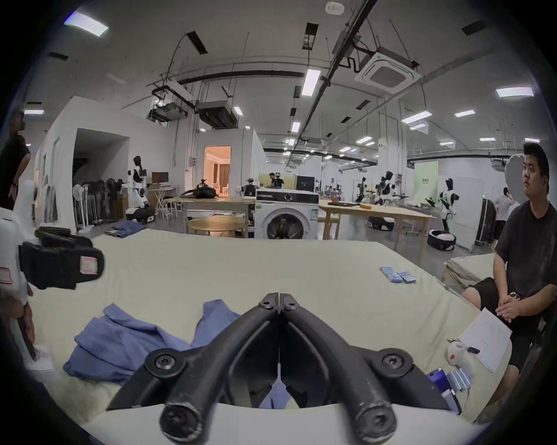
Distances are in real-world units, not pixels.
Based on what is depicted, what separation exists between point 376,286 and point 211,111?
19.599 feet

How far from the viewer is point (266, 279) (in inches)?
22.49

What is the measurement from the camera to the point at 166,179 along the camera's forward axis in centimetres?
471.7

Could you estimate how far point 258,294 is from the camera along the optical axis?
18.79 inches

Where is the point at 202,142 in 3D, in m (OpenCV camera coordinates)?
(-3.099, -3.239, 5.738)

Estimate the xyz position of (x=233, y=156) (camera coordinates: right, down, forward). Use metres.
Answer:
(-1.756, -2.580, 5.957)

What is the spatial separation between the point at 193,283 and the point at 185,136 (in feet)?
21.20

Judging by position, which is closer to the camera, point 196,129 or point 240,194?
point 240,194

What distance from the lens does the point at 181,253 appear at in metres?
0.69

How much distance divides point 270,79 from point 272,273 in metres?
7.22

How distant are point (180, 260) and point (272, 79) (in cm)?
717.6

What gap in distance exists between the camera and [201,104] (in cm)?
411.1

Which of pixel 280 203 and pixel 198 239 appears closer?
pixel 198 239

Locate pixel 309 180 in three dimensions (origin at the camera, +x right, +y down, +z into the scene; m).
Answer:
(1.551, -2.072, 7.918)

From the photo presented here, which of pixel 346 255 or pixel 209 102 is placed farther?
pixel 209 102

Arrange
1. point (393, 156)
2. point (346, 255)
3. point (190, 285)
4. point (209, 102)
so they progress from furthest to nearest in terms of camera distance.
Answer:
point (393, 156) > point (209, 102) > point (346, 255) > point (190, 285)

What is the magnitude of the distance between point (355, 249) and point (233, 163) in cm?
608.7

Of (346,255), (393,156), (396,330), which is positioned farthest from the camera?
(393,156)

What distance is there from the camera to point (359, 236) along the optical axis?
349.0cm

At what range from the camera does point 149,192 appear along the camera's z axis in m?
3.72

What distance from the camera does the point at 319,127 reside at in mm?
7979

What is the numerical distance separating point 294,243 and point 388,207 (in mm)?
1941

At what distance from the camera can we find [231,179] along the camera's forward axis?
6.15 metres
